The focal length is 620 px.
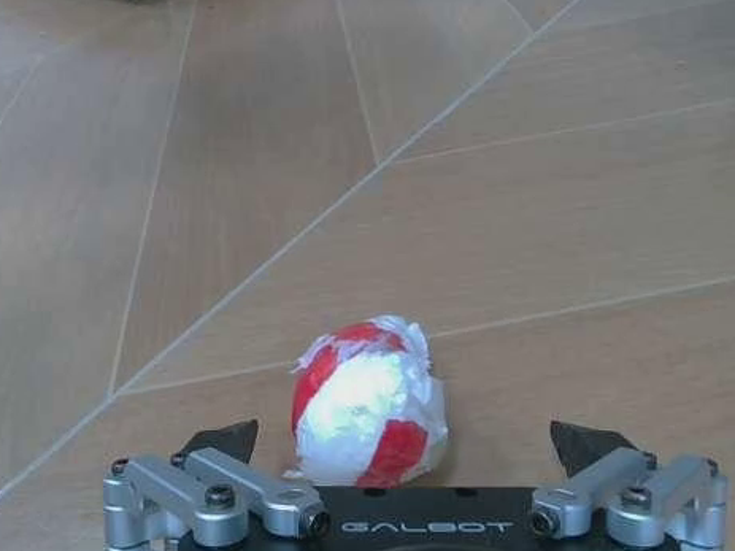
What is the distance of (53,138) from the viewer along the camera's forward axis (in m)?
0.467

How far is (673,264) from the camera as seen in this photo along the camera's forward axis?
0.936ft

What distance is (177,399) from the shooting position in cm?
27.1

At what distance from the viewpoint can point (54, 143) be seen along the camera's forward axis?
0.463 metres

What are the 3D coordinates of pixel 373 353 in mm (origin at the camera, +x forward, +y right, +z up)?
(208, 2, -26)

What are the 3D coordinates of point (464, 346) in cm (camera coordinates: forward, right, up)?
(26.9, 4.2, -3.1)

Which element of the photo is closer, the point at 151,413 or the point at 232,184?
the point at 151,413

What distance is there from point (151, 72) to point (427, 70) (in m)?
0.238

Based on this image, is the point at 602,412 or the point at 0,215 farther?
the point at 0,215

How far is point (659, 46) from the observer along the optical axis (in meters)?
0.434

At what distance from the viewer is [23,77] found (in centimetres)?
56.4

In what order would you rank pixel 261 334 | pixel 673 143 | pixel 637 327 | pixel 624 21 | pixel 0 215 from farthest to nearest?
pixel 624 21
pixel 0 215
pixel 673 143
pixel 261 334
pixel 637 327

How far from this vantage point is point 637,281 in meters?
0.281

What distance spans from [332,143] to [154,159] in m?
0.123

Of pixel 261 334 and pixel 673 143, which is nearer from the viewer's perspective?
pixel 261 334

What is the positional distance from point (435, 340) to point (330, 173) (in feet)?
0.490

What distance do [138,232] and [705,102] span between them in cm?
34.9

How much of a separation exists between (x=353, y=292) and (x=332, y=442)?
0.114 meters

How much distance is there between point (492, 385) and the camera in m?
0.252

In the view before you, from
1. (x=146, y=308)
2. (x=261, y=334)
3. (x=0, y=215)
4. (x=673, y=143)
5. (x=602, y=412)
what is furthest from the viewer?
(x=0, y=215)

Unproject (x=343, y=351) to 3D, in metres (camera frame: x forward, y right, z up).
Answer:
(0.213, -0.008, -0.026)

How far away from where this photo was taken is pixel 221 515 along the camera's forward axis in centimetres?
12.0

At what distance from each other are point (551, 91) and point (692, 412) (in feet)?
0.827
